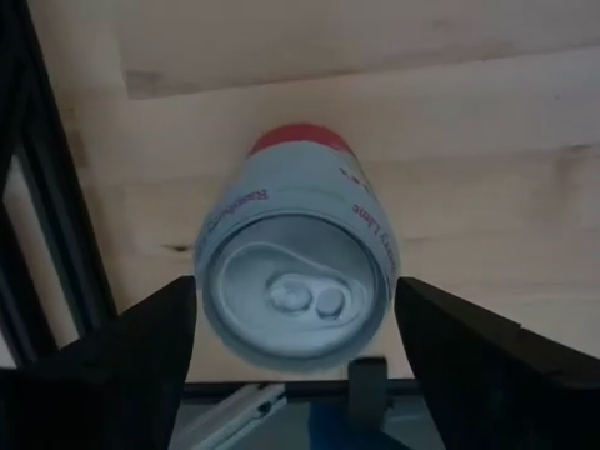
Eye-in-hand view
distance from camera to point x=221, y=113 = 21 centimeters
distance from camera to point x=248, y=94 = 21 centimeters
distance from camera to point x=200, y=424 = 25 centimeters
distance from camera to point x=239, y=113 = 21 centimeters
